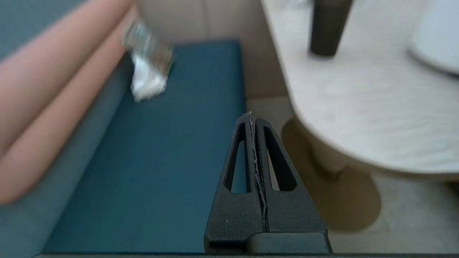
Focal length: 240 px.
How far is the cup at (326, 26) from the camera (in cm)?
46.5
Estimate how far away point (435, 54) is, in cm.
42.2
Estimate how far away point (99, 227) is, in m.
0.53
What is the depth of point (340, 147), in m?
0.31
